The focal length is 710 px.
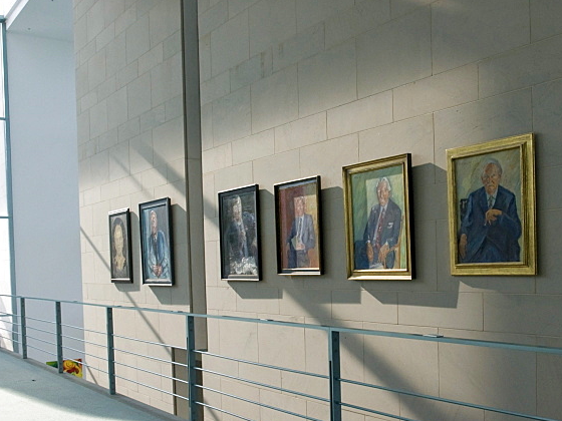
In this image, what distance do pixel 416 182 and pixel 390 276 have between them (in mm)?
826

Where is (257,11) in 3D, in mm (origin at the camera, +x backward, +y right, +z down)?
(-7856, -250, -2165)

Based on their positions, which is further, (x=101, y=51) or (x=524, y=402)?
(x=101, y=51)

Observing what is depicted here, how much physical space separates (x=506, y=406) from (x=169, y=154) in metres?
6.16

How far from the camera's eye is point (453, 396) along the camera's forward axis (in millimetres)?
5420

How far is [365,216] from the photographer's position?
6259mm

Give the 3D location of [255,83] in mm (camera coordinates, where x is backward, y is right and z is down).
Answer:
(-7905, -275, -1393)

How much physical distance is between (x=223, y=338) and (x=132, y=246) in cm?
289

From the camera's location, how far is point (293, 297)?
289 inches

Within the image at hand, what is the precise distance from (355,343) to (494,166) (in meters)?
2.31

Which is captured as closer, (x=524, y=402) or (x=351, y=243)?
(x=524, y=402)

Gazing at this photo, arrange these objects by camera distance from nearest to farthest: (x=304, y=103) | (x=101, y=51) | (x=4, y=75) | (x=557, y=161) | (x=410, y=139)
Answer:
(x=557, y=161)
(x=410, y=139)
(x=304, y=103)
(x=101, y=51)
(x=4, y=75)

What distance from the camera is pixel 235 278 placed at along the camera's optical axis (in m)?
8.27

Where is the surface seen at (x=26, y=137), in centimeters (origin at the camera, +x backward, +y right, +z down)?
(-2114, -735, -209)

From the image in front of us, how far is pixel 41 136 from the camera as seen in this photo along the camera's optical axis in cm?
2151

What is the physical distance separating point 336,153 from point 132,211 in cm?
522

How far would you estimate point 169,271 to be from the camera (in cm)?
988

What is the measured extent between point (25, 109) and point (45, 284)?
515cm

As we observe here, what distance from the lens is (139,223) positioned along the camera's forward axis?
10.7 metres

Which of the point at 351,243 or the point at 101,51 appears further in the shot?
the point at 101,51

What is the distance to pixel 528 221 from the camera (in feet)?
15.6

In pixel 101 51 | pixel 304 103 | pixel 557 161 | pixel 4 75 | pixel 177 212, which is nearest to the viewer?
pixel 557 161

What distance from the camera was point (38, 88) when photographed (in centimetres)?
2137
